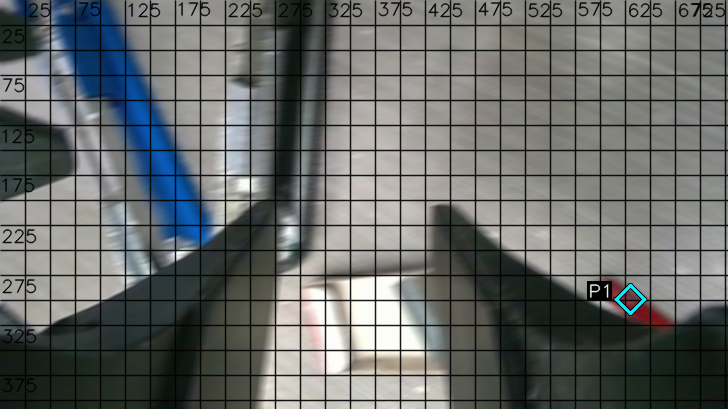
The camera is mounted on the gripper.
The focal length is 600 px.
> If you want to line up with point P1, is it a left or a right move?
right
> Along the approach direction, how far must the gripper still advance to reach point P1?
0.8 cm
